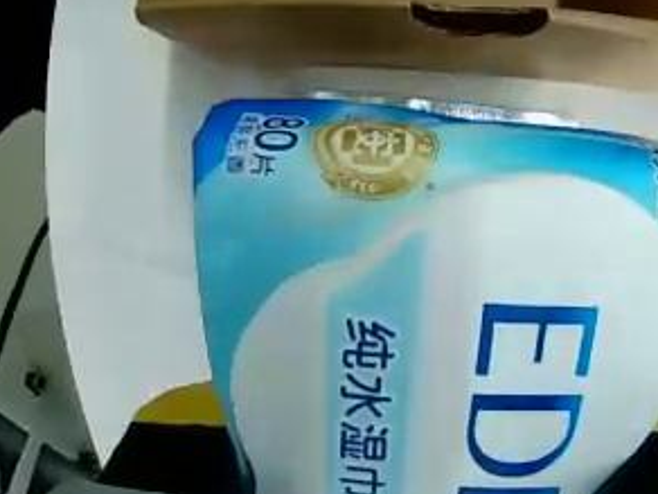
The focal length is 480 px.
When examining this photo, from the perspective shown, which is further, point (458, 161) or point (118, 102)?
point (118, 102)

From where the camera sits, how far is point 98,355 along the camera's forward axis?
0.739 ft

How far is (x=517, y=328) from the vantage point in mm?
63

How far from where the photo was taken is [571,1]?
0.499ft

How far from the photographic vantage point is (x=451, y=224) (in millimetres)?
63

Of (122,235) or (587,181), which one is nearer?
(587,181)

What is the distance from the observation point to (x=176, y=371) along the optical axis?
0.220 metres

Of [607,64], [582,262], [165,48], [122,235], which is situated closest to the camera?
[582,262]

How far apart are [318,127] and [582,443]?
0.066 metres

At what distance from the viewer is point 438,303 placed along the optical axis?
0.211 ft

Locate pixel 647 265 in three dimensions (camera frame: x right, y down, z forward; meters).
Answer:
(0.046, 0.004, 0.058)

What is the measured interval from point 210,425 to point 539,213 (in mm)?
70

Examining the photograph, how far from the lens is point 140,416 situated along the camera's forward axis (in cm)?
8.9

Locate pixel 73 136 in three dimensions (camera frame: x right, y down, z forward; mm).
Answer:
(-124, -47, 199)

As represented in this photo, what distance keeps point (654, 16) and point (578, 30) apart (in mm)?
75

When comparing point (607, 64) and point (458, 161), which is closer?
point (458, 161)

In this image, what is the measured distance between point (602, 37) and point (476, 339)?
7.3cm

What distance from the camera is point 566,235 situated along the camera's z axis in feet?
0.197

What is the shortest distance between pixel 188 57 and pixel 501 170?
16.3 cm

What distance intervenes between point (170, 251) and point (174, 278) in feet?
0.041

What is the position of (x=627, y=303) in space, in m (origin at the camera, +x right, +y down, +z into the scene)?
(0.043, 0.010, 0.060)

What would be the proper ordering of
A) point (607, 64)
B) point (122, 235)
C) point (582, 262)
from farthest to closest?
point (122, 235)
point (607, 64)
point (582, 262)

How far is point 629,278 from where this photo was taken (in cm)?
5.9
